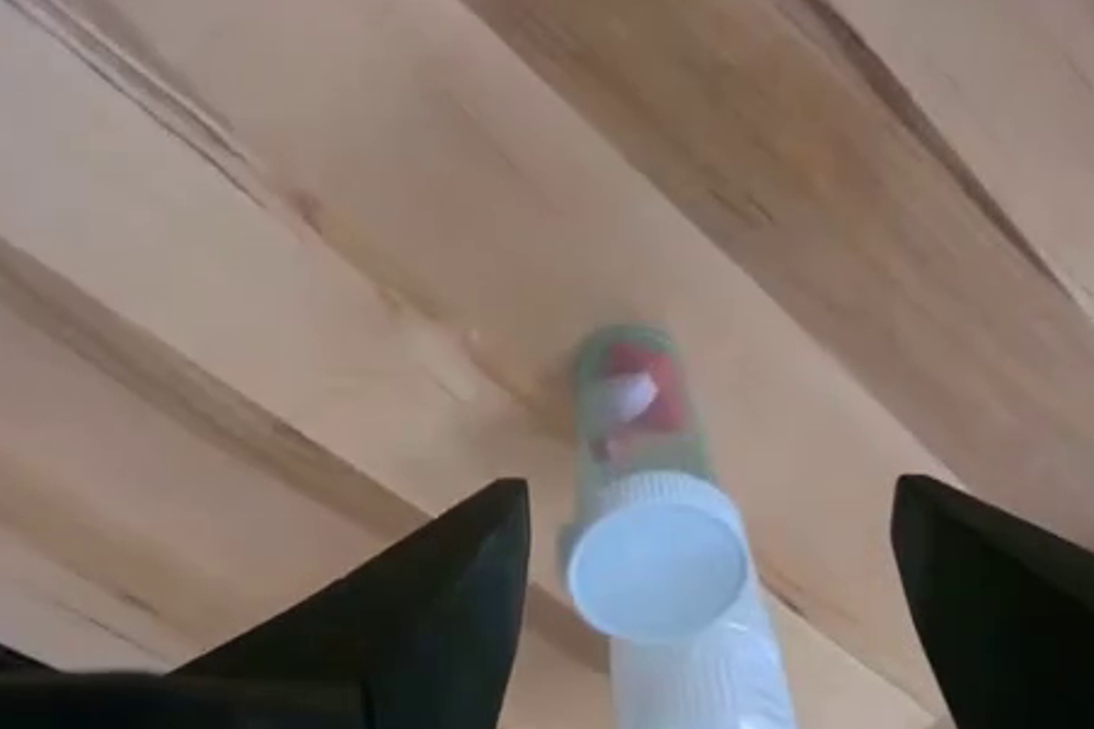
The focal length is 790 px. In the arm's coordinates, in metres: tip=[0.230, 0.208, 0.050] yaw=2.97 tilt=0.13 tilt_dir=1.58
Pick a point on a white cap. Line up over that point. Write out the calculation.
White cap: at (657, 558)
Where the gripper would land: (726, 503)
Offset right in the picture: about -0.010 m
Offset up in the picture: about -0.004 m
Picture right, in the arm's axes = (cos(yaw), sin(yaw)) = (cos(2.97), sin(2.97)) = (-0.985, 0.171)
Picture up, in the arm's axes = (-sin(yaw), cos(yaw)) = (-0.171, -0.985)
Move = offset right * picture right + offset up * picture up = -0.010 * (-0.985, 0.171) + (-0.004) * (-0.171, -0.985) = (0.011, 0.002) m
Target = tip + move = (0.230, 0.208) + (0.011, 0.002) = (0.241, 0.210) m
Length of the move = sqrt(0.011^2 + 0.002^2) = 0.011 m
Already lined up (within 0.02 m)? 0.011 < 0.02, so yes
